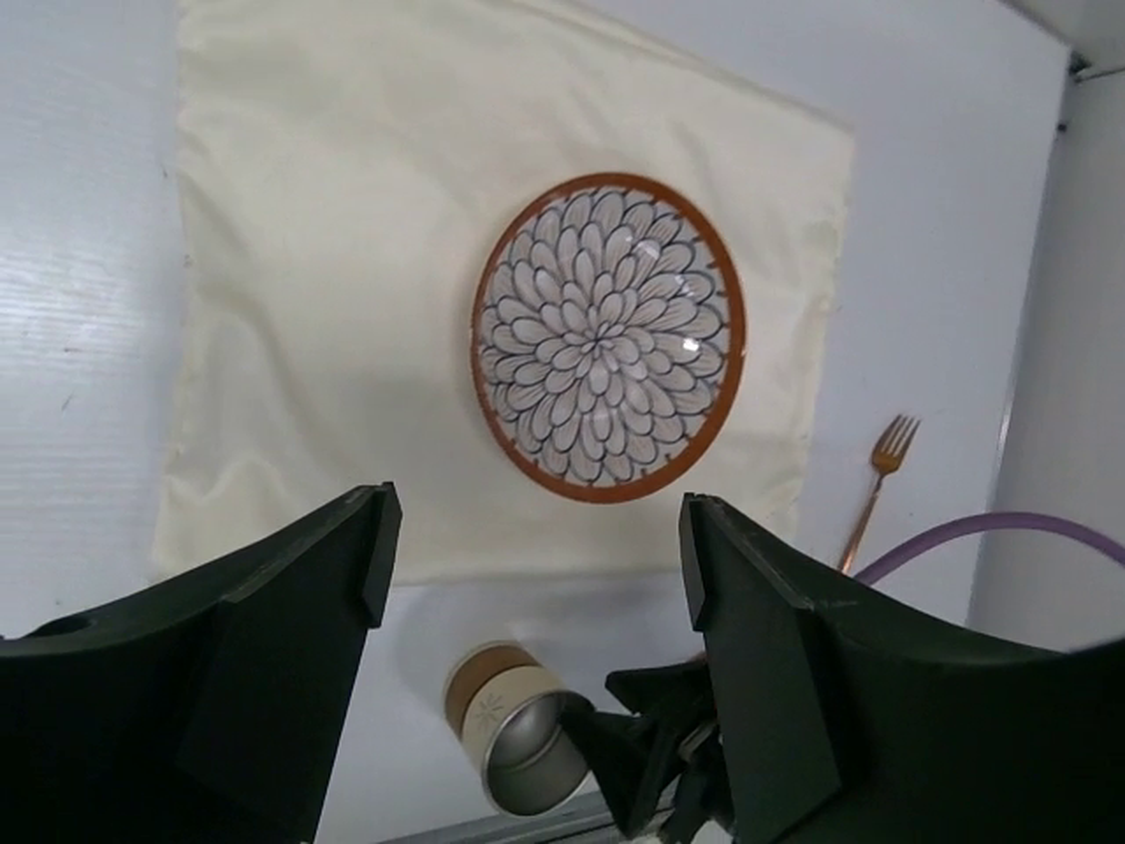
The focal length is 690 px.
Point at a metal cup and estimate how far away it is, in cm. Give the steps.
Location: (505, 702)
Edge pixels: (483, 645), (565, 801)
Apparent span = sqrt((565 - 483)**2 + (801 - 645)**2) = 176 px
Real span ~ 10.6 cm
Distance from the camera = focal length * real span / apparent span = 690 * 10.6 / 176 = 41.6 cm
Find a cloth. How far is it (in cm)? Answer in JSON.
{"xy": [364, 139], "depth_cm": 36.8}
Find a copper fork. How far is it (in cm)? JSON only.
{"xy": [888, 452], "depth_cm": 62.7}
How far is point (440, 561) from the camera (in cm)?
42.7
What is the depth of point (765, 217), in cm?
51.2
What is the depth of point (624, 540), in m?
0.495
